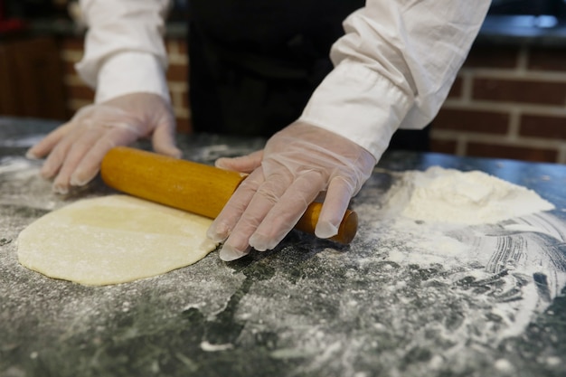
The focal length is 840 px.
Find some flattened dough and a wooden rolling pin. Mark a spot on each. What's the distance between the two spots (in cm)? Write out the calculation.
Flattened dough: at (112, 240), depth ~ 87.9 cm
Wooden rolling pin: at (193, 186), depth ~ 91.6 cm
Difference across the image ~ 9.9 cm
Depth difference = 91.6 - 87.9 = 3.7 cm
Distance = sqrt(difference across the image**2 + depth difference**2) = sqrt(9.9**2 + 3.7**2) = 10.6 cm
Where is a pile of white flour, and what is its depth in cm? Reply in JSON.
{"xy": [460, 197], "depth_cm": 93.9}
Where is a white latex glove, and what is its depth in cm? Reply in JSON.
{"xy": [289, 187], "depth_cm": 85.8}
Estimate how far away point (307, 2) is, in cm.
114.8
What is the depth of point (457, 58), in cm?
94.1
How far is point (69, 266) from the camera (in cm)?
82.6
